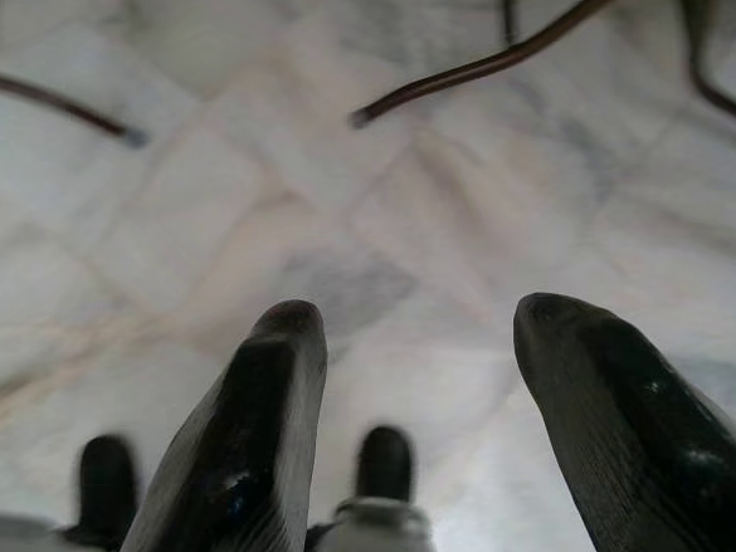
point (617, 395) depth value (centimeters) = 6.4
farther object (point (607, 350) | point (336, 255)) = point (336, 255)
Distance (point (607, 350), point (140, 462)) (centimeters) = 67.4
